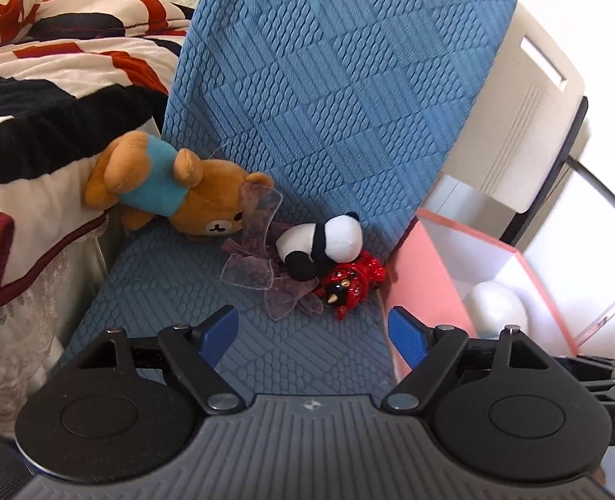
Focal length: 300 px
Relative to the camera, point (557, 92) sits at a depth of 37.8 centimetres.
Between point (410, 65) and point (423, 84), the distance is 3.0 centimetres.
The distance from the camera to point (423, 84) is 32.0 centimetres.
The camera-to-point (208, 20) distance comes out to 26.6 centimetres.
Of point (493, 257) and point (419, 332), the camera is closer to point (419, 332).
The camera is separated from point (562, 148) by 43.9 centimetres.
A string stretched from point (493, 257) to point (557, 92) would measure 36.9 centimetres.
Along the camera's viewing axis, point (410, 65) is 30.7 centimetres out.
